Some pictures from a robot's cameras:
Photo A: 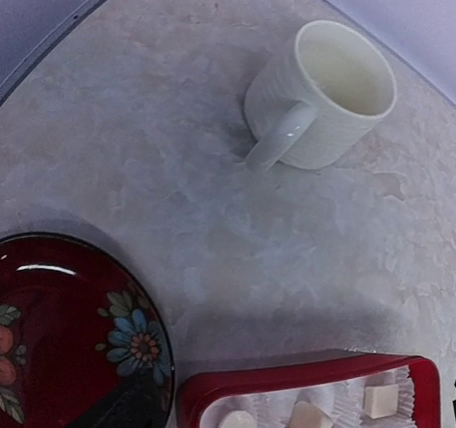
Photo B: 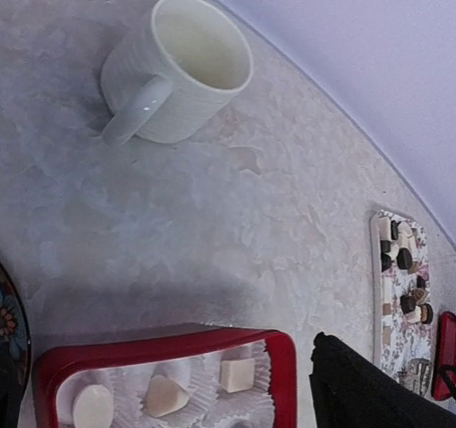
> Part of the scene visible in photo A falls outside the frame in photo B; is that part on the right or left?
left
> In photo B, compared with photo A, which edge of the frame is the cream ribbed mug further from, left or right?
right
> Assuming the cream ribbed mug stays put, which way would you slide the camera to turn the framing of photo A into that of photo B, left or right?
right
